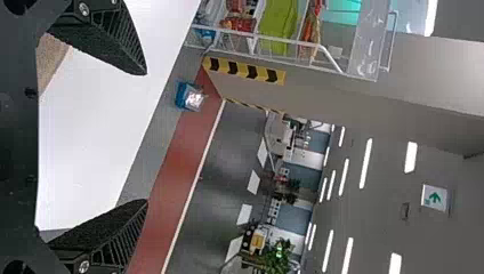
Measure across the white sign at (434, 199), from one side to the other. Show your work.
Physical span: about 21.4 cm
Opposite edges: (432, 208), (437, 188)
Apparent span = sqrt((437 - 432)^2 + (208 - 188)^2) = 21 px
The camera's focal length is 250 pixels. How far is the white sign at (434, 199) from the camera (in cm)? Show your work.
Depth = focal length * physical span / apparent span = 250 * 21.4 / 21 = 254.8 cm
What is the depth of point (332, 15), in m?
2.261
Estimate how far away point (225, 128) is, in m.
3.590
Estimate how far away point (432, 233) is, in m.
2.722
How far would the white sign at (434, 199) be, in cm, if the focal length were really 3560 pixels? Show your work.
Depth = focal length * physical span / apparent span = 3560 * 21.4 / 21 = 3627.8 cm
